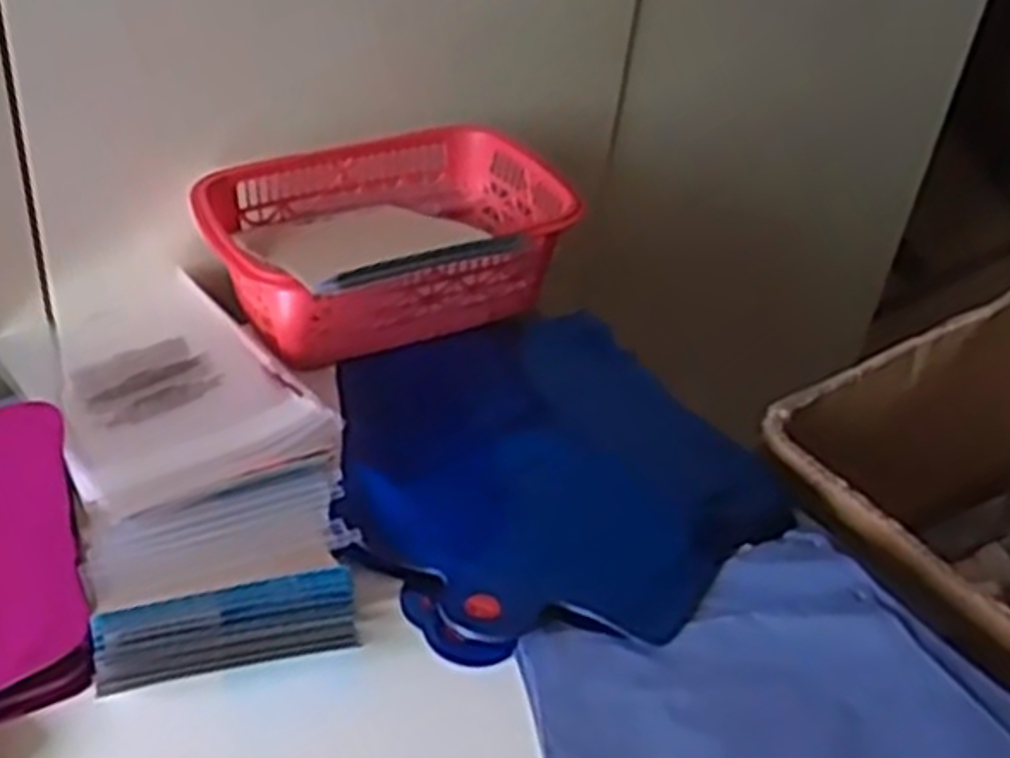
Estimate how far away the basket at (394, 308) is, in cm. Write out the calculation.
Endpoints: (230, 282), (576, 191)
Actual span ≈ 21.9 cm
Span in pixels = √((576 - 230)² + (282 - 191)²) = 358 px
Focal length ≈ 1150 px
Distance = focal length · actual span / span in pixels = 1150 · 21.9 / 358 = 70.3 cm
